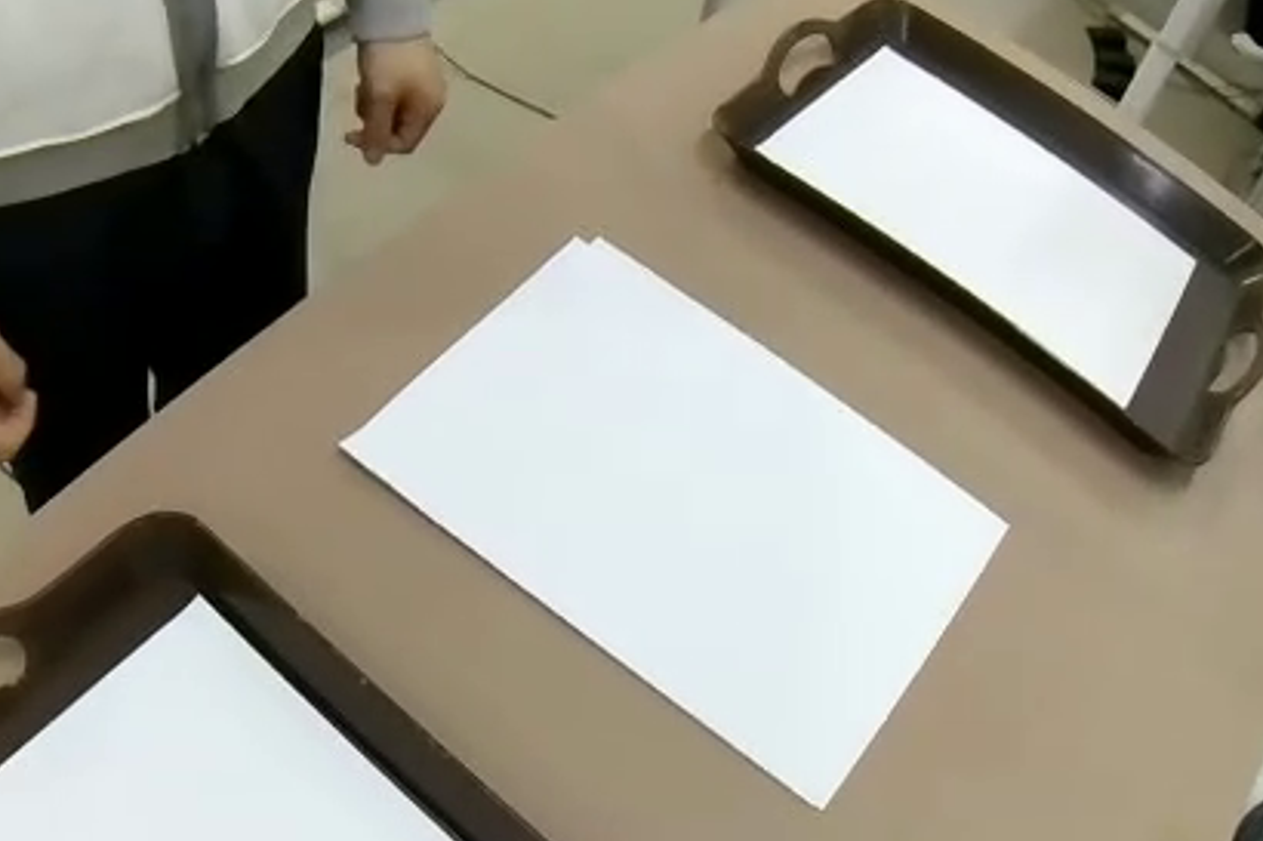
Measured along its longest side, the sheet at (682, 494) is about 30.1 cm.
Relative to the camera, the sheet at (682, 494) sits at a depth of 57.2 cm.
